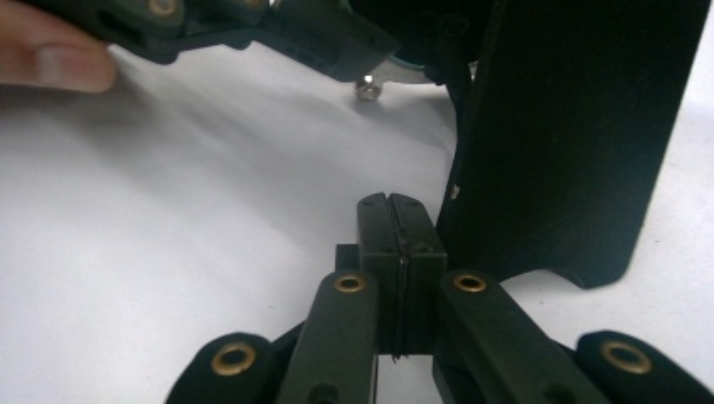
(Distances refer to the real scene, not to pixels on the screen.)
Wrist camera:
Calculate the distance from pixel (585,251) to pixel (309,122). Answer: 0.109 metres
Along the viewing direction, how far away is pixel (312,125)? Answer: 0.150 metres
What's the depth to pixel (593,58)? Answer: 0.096 metres
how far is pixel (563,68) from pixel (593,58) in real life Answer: 0.009 metres
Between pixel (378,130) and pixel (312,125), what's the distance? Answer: 0.027 metres
